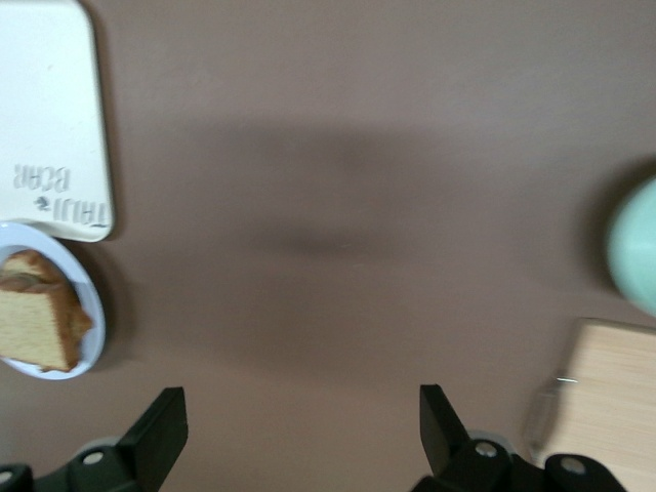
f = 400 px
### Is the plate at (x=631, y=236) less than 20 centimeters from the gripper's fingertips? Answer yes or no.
no

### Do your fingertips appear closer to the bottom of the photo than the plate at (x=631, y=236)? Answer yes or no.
yes

